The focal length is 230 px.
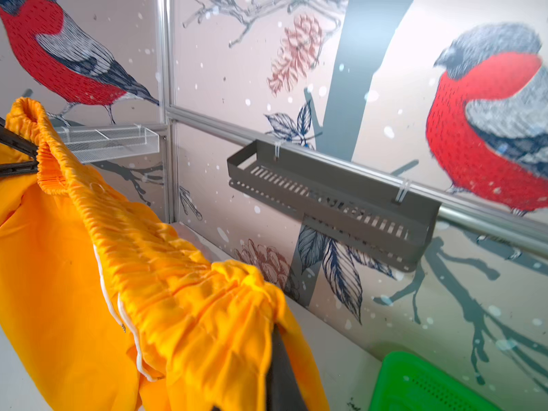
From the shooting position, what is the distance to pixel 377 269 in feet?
1.872

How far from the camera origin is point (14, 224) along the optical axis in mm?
206

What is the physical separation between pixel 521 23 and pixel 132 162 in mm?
941

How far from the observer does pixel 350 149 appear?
0.528m

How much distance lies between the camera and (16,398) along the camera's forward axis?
40.0 centimetres

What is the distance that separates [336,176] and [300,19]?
0.334 meters

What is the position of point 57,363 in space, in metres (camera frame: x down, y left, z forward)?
(0.140, 0.205, 0.207)

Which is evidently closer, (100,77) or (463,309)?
(463,309)

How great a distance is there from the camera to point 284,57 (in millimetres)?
546

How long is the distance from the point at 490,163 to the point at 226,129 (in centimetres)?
56.9

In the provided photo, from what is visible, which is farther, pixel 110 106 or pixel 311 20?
pixel 110 106

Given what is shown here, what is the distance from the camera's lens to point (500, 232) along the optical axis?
39.0cm

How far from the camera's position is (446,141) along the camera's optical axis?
435mm

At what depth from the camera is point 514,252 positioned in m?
0.426

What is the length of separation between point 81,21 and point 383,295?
0.971 meters

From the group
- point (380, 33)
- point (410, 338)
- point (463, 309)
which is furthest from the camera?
point (410, 338)

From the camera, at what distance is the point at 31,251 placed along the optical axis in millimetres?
213

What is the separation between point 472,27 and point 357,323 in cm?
62.1

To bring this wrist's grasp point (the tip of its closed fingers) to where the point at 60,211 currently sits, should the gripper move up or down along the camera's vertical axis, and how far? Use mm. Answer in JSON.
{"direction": "up", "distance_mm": 43}

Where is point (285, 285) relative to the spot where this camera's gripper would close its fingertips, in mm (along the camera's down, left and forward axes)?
(188, -41, 647)

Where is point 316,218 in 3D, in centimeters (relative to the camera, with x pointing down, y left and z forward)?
(2.1, -7.7, 42.6)

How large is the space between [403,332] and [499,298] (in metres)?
0.202

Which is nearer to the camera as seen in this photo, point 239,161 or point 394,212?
point 394,212

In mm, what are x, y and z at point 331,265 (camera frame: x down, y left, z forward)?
(150, -152, 637)

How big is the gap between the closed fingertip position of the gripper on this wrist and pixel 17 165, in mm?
271

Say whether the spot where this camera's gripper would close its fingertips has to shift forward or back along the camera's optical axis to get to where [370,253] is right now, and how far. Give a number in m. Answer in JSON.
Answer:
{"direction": "forward", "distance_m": 0.300}

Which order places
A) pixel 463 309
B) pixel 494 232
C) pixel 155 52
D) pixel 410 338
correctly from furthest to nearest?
pixel 155 52, pixel 410 338, pixel 463 309, pixel 494 232
